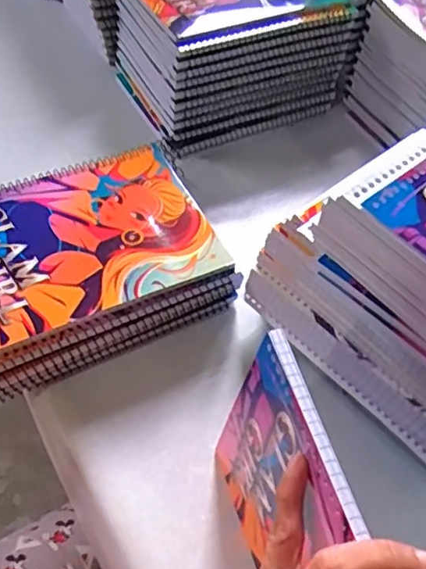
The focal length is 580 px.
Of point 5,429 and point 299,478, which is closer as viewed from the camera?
point 299,478

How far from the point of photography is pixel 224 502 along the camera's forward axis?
1.252ft

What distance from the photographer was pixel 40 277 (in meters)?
0.416

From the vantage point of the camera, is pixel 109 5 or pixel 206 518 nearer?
pixel 206 518

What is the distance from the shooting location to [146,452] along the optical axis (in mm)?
404

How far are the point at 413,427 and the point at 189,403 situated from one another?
6.13 inches

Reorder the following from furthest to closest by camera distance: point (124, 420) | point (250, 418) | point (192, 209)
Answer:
point (192, 209)
point (124, 420)
point (250, 418)

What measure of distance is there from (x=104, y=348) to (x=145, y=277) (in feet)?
0.194

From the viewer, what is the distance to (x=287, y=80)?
1.928 ft

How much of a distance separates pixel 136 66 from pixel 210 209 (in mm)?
181

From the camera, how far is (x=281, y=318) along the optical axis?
433 millimetres

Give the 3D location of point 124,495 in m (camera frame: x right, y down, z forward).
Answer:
(-0.058, 0.139, 0.384)

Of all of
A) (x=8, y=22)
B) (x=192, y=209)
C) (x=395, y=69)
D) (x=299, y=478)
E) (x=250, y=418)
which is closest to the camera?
(x=299, y=478)

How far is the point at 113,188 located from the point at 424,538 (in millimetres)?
338

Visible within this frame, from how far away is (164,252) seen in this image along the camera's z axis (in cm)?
44.3

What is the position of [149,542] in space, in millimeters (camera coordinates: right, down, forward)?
(-40, 161, 365)

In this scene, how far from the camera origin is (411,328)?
0.332 m

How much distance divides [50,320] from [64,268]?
4.8cm

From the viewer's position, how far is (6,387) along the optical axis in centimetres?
39.8

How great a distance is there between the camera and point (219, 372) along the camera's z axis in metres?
0.443

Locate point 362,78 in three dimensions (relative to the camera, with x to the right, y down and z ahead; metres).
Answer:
(0.161, -0.221, 0.623)

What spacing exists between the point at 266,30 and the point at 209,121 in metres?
0.101

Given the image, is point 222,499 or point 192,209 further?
point 192,209
